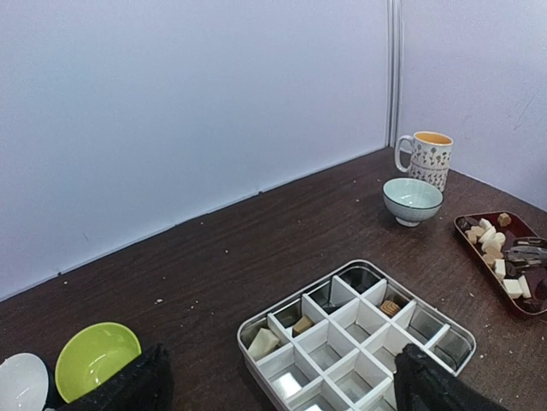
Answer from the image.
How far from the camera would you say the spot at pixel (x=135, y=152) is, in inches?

19 inches.

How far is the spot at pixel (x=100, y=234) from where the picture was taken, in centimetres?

48 centimetres.

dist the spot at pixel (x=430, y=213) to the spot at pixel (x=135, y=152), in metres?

0.52 metres.

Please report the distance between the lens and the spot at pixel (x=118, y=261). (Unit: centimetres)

46 centimetres.

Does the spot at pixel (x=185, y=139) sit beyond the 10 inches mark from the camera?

Yes.

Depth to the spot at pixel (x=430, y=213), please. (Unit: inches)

17 inches.

